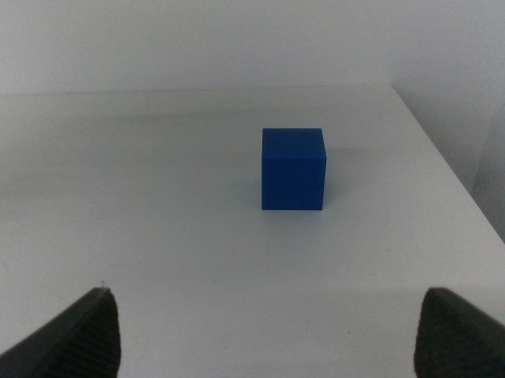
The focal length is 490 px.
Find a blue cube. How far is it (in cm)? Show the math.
Position in the image: (294, 155)
Endpoints: (294, 129), (294, 209)
Size in the image = 209 − 129 = 80 px
Physical size ≈ 6.5 cm
Distance from the camera = focal length × physical size / size in the image = 490 × 6.5 / 80 = 39.8 cm
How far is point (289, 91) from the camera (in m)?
0.599
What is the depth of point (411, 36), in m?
0.578
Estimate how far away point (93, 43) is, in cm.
57.4
